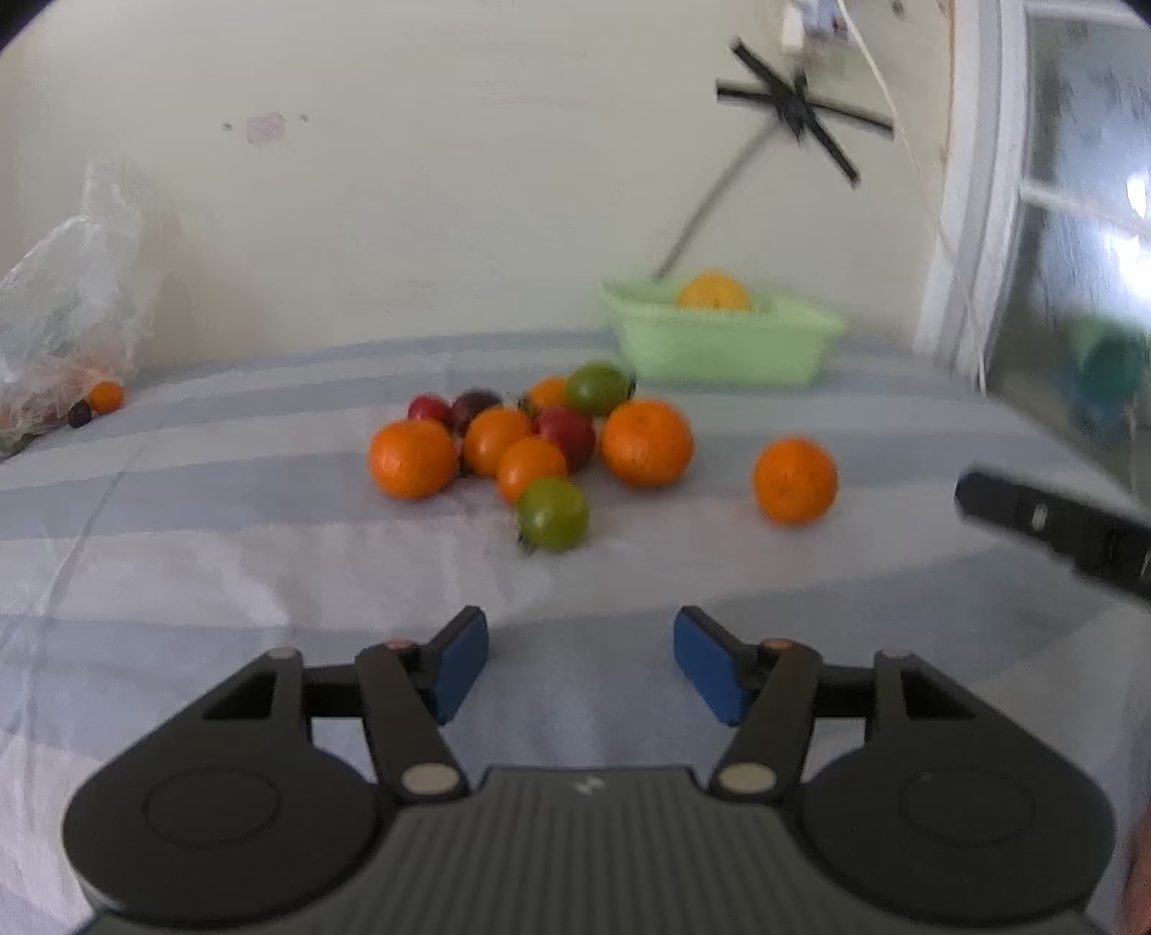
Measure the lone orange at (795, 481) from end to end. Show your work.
Physical size: about 3.9 cm
Edges: (795, 436), (795, 528)
Size in pixels = 528 - 436 = 92 px
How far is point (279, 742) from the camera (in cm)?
6.0
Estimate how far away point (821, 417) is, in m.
0.326
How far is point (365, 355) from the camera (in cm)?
41.0
